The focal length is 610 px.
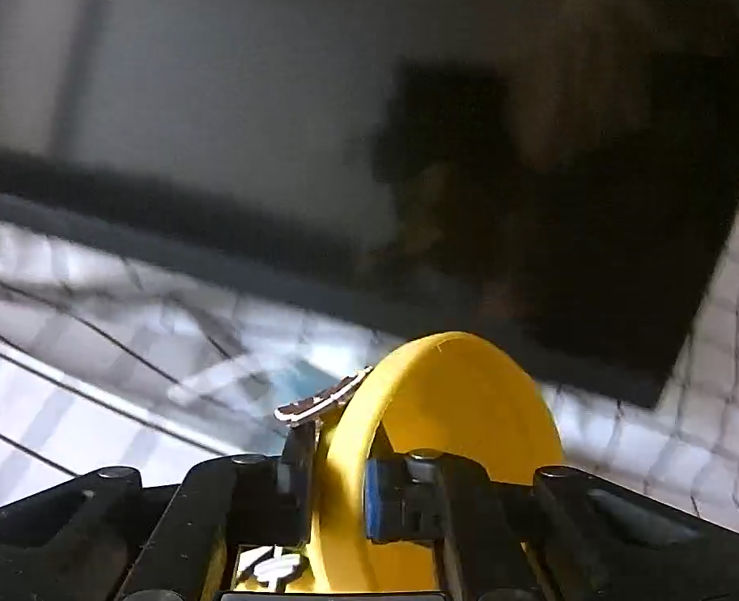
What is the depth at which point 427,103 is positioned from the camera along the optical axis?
0.272 meters

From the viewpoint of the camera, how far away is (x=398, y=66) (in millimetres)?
267

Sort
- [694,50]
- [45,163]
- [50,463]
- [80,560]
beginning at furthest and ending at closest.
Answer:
[45,163] > [694,50] > [50,463] > [80,560]

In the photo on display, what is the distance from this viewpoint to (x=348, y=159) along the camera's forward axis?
0.933 ft

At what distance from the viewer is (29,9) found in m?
0.261

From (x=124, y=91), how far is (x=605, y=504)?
28.7cm

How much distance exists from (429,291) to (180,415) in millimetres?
134

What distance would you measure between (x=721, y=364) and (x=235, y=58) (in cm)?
38.6

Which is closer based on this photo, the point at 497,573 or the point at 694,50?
the point at 497,573

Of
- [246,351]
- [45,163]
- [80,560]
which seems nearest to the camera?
[80,560]

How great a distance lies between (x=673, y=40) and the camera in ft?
0.813

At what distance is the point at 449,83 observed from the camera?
0.877 ft

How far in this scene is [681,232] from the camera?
0.911ft

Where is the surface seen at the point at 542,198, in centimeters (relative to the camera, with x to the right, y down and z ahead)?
(8.4, -4.8, 28.1)

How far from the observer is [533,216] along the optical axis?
0.285m

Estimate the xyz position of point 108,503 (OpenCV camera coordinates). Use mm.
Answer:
(-36, 28, 75)

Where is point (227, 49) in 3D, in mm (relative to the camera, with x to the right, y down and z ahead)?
(-67, -121, 269)

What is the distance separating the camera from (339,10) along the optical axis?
0.850 ft

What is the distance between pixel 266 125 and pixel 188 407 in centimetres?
13.9

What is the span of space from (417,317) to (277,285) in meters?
0.073

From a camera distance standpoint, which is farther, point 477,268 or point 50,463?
point 477,268

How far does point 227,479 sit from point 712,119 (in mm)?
281
